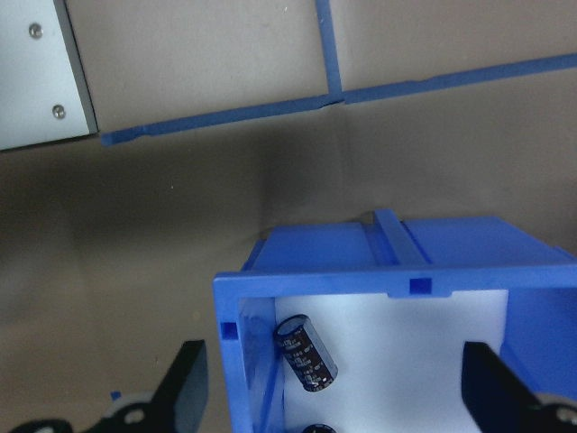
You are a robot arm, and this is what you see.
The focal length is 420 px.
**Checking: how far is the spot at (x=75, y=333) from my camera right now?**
38.0 cm.

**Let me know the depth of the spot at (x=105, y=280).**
36.5 cm.

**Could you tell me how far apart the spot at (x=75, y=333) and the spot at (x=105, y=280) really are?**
6.4 cm.

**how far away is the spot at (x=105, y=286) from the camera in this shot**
36.6 cm.

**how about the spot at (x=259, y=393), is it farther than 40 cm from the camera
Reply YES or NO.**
NO.

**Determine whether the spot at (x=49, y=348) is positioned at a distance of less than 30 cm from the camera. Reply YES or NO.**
NO.

